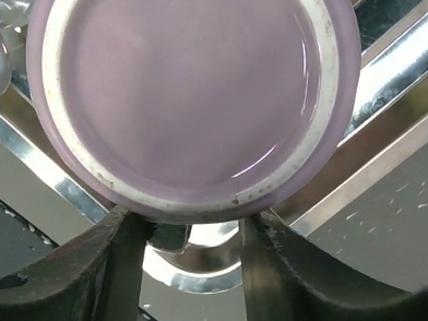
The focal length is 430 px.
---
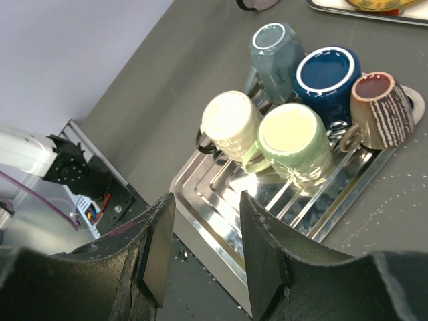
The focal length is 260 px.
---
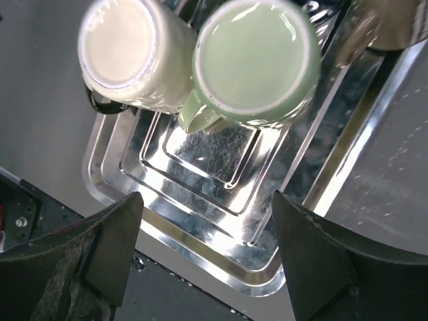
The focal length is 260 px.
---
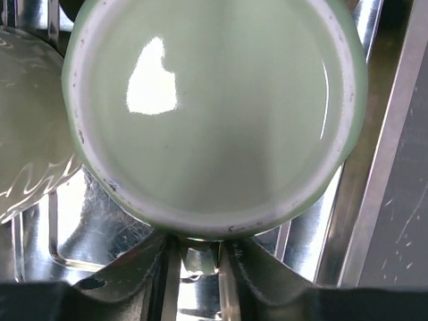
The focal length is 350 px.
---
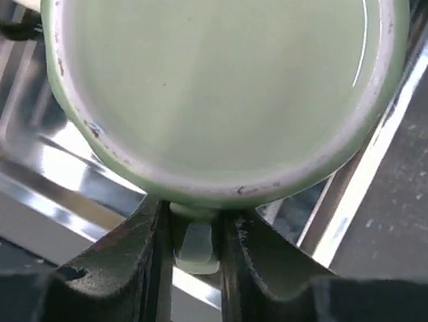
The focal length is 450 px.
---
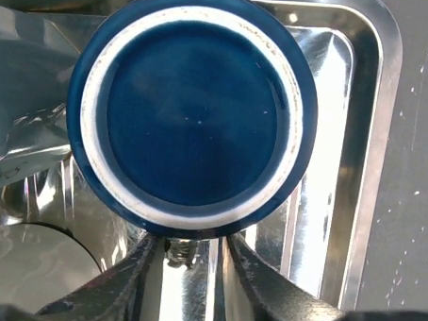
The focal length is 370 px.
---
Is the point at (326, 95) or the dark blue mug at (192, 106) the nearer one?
The dark blue mug at (192, 106).
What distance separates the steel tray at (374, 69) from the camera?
19.1cm.
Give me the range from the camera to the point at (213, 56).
10.7cm.
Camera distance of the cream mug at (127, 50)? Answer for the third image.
18.9cm.
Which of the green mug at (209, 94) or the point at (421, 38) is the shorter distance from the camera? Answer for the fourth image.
The green mug at (209, 94).
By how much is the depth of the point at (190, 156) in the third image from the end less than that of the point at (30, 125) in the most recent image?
4.1cm.
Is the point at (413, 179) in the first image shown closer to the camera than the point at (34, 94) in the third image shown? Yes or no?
Yes.
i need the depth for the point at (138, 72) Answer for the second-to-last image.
9.6cm.
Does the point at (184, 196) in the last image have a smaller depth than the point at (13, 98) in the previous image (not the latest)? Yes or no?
Yes.
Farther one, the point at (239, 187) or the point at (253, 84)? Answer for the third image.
The point at (239, 187).
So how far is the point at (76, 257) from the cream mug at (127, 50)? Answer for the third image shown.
16.0cm.
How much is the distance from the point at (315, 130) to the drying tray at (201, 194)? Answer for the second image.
22.6cm.
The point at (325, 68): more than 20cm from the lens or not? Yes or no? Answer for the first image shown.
No.
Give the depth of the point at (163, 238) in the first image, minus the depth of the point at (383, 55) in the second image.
-25.7cm.
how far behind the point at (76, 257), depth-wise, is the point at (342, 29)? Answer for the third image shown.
14.6cm.
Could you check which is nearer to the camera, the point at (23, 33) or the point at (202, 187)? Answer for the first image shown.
The point at (202, 187).
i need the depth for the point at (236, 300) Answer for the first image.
22.8cm.
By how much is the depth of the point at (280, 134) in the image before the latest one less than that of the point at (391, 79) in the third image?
11.2cm.
